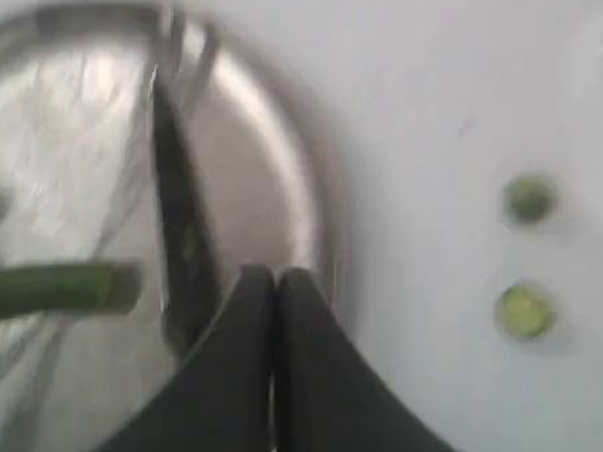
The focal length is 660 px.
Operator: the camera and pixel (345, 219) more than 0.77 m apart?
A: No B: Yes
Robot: A
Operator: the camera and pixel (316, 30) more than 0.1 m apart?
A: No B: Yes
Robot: B
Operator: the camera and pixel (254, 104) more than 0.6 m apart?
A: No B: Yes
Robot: A
